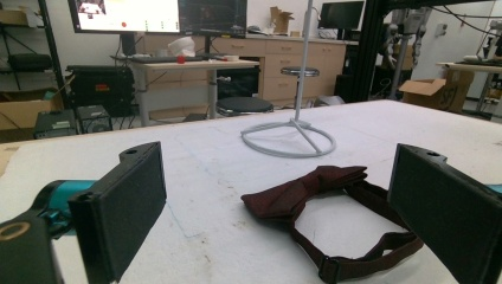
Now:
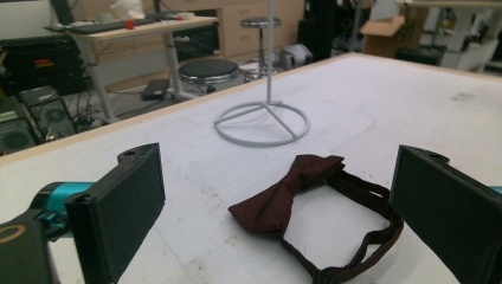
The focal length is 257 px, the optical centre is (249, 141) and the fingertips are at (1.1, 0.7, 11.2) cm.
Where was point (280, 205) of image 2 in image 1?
[294, 196]
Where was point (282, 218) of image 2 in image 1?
[294, 205]
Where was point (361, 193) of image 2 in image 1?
[382, 204]
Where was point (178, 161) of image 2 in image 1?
[200, 157]
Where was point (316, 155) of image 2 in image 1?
[338, 167]
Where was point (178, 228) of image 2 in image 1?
[189, 207]
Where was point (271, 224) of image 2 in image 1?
[282, 209]
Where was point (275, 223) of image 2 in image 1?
[286, 208]
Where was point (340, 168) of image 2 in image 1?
[361, 177]
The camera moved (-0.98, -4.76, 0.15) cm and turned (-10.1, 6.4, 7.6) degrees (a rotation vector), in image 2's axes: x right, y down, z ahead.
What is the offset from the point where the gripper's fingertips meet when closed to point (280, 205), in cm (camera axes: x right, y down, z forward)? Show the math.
Same point in image 1: (294, 196)
Lens distortion: small
Without the rotation = (294, 196) rotated by (10.1, -6.4, -7.6) degrees = (268, 145)
Shift in y = 145 - 205 = -60 px
Pixels from centre = 145 - 141 = 4 px
Depth = (focal length · move down - pixels from centre · move ahead) / shift = (257 · (-4.76) - 4 · 0.15) / (-60) = (-1223.32 - 0.6) / (-60) = -1223.92 / (-60) = 20.4 cm
Right of the camera = (x - centre x) · depth / focal length = (280 - 249) · 20.4 / 257 = 2.5 cm
Down from the camera = (y - centre y) · depth / focal length = (205 - 141) · 20.4 / 257 = 5.1 cm
From the fingertips = (right, down, depth) - fingertips = (2.5, 5.1, 20.4) - (1.1, 0.7, 11.2) = (1.4, 4.4, 9.2) cm
Between the fingers? no
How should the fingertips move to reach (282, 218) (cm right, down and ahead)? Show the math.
Same point in image 1: (294, 205)
Lens distortion: small
Without the rotation = (294, 205) rotated by (10.1, -6.4, -7.6) degrees = (269, 154)
Shift in y = 154 - 218 = -64 px
Pixels from centre = 154 - 141 = 13 px
Depth = (focal length · move down - pixels from centre · move ahead) / shift = (257 · (-4.76) - 13 · 0.15) / (-64) = (-1223.32 - 1.95) / (-64) = -1225.27 / (-64) = 19.1 cm
Right of the camera = (x - centre x) · depth / focal length = (282 - 249) · 19.1 / 257 = 2.5 cm
Down from the camera = (y - centre y) · depth / focal length = (218 - 141) · 19.1 / 257 = 5.7 cm
From the fingertips = (right, down, depth) - fingertips = (2.5, 5.7, 19.1) - (1.1, 0.7, 11.2) = (1.4, 5.0, 7.9) cm
Between the fingers? no
